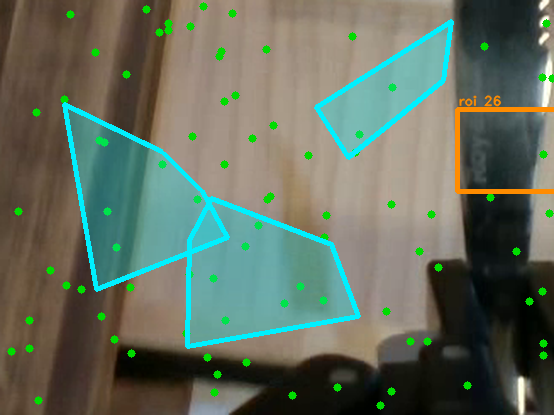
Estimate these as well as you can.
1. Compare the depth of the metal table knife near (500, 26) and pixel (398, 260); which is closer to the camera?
the metal table knife near (500, 26)
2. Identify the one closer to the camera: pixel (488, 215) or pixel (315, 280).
pixel (488, 215)
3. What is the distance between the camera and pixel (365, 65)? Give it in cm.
about 44.2 cm
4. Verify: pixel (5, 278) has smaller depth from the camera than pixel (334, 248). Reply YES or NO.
YES
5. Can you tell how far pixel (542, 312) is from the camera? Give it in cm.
about 15.8 cm
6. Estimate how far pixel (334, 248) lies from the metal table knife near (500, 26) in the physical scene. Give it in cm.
about 28.3 cm
